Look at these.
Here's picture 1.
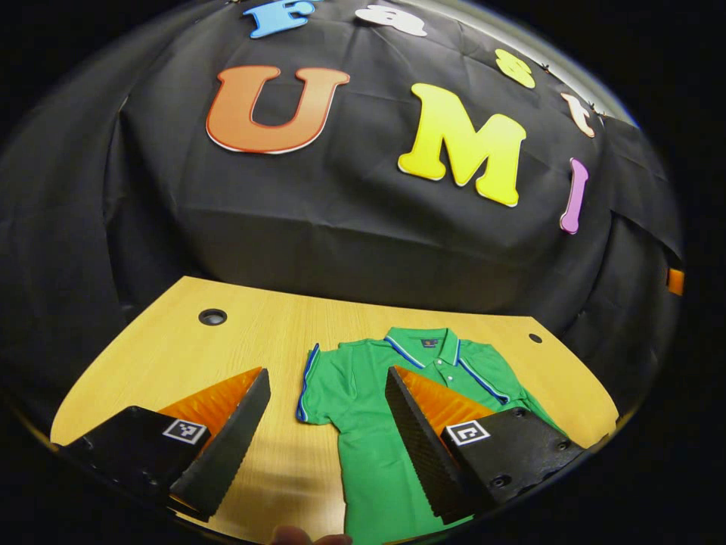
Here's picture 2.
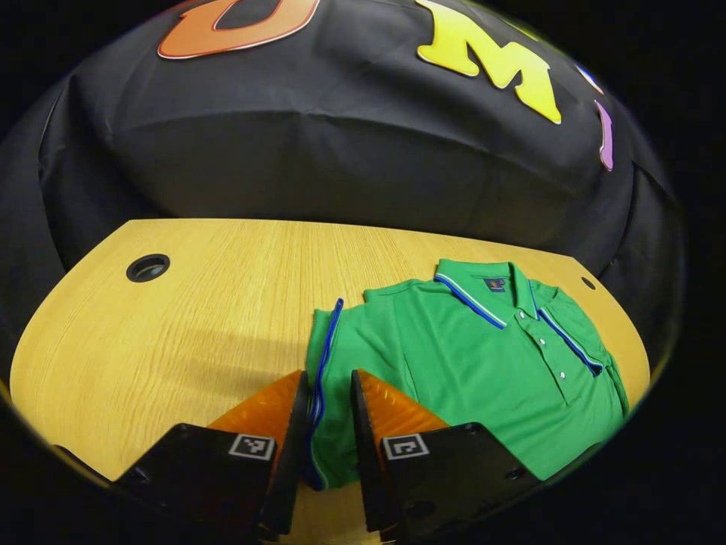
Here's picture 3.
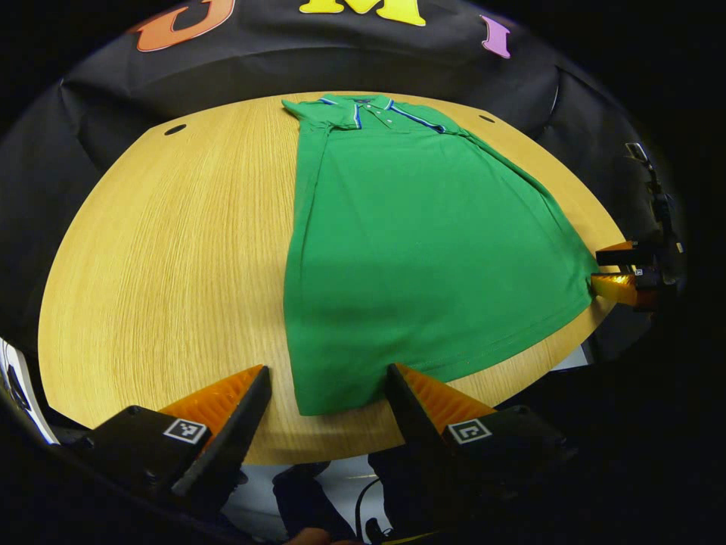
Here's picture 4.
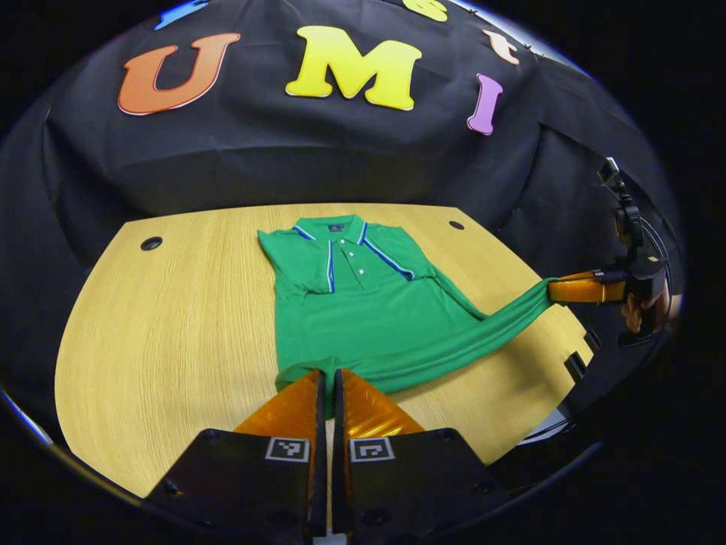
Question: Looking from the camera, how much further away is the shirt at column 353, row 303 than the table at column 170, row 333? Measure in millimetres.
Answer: around 118 millimeters

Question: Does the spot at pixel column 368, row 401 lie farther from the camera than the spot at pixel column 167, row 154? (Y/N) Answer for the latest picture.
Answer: N

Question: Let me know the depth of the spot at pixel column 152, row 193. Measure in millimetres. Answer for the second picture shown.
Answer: around 265 millimeters

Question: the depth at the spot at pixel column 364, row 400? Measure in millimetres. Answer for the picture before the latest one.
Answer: around 127 millimeters

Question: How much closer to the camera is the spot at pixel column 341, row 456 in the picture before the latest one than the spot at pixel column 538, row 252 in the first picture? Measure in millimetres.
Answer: 397 millimeters

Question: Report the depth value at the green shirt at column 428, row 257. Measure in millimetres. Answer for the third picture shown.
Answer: around 183 millimeters

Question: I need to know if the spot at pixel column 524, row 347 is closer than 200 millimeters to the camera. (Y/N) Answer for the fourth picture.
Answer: N

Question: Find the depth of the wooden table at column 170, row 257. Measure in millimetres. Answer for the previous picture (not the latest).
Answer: around 156 millimeters

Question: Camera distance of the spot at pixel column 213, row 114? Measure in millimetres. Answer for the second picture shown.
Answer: around 220 millimeters

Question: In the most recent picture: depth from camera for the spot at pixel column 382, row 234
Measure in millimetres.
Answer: around 531 millimeters

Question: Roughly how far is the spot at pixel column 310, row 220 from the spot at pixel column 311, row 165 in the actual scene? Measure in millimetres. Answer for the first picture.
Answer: around 107 millimeters

